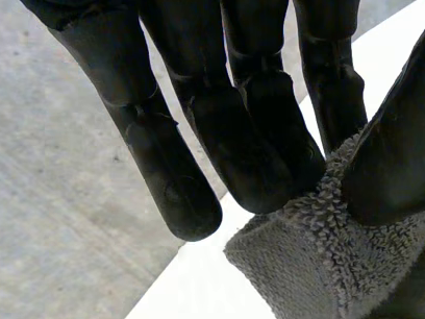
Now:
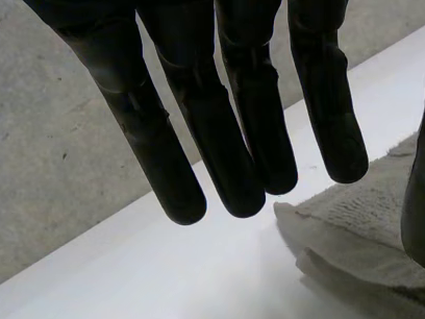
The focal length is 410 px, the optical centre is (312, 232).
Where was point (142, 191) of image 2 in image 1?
out of view
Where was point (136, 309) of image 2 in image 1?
out of view
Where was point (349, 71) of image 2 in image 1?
hidden
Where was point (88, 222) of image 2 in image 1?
out of view
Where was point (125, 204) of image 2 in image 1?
out of view
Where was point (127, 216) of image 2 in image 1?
out of view
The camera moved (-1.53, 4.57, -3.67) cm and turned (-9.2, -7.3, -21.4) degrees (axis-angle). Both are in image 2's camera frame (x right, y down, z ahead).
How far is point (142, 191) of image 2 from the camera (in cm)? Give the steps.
Match in image 1: out of view, so can't triangulate
Depth by eye ≈ 60.4 cm
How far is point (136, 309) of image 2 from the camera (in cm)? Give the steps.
Match in image 1: out of view, so can't triangulate
Depth by eye ≈ 32.9 cm
